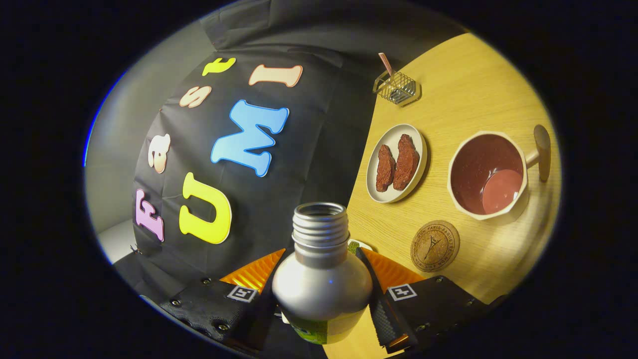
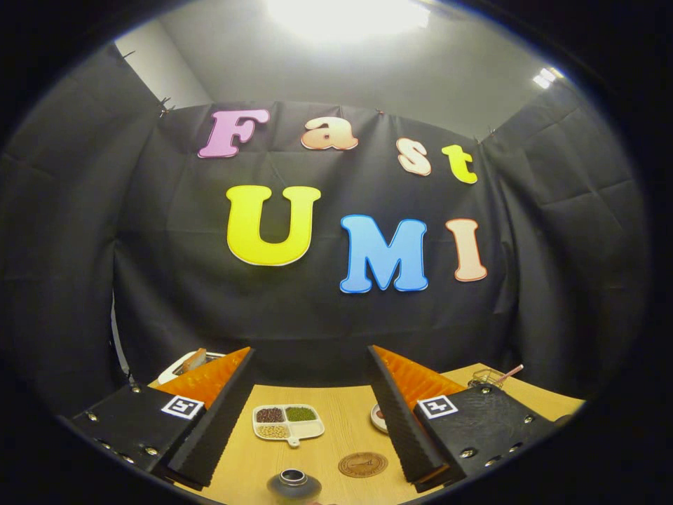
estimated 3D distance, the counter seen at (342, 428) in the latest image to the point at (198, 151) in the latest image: 1122 millimeters.
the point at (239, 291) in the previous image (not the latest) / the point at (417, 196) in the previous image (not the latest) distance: 289 millimeters.
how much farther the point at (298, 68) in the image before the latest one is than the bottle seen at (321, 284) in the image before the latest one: 528 millimeters.
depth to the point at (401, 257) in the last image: 760 millimeters.
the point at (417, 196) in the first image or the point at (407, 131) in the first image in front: The point at (417, 196) in the first image.
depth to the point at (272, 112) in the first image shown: 584 millimeters.
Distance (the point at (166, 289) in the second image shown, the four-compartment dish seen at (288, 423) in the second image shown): 583 millimeters.
